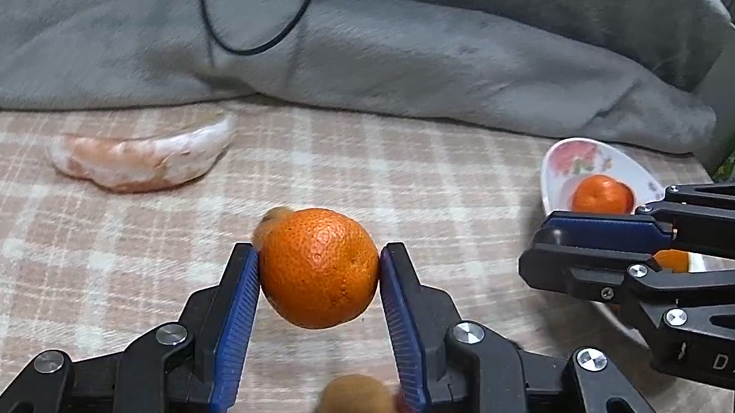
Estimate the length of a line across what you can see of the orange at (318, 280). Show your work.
Real size ≈ 3.4 cm
Edge pixels: (318, 208), (318, 328)
Size in the image = 328 - 208 = 120 px
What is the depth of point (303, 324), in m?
0.112
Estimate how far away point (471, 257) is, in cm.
22.5
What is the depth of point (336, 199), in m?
0.234
